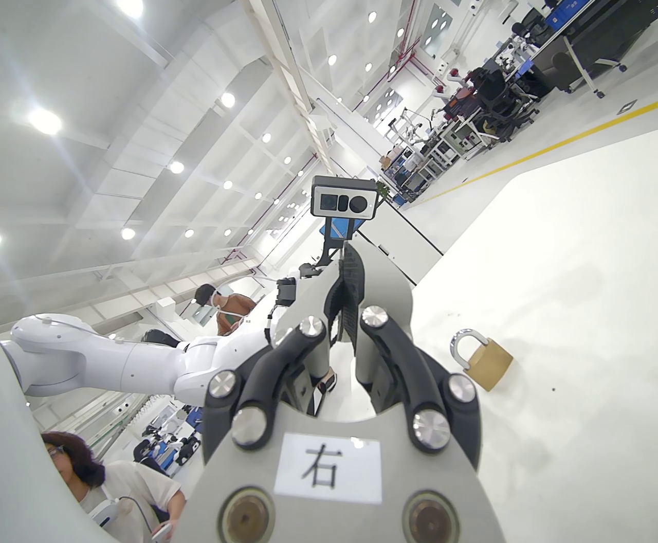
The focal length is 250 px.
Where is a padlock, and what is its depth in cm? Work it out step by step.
Pixel: (490, 362)
Edge pixels: (454, 336), (502, 376)
Size in pixels = √((502 - 454)² + (376 - 336)²) = 62 px
True size ≈ 6.2 cm
Distance from the camera = focal length · true size / size in pixels = 250 · 6.2 / 62 = 25.0 cm
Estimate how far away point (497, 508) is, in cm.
15.2
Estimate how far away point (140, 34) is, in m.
2.226
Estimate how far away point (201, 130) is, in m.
3.580
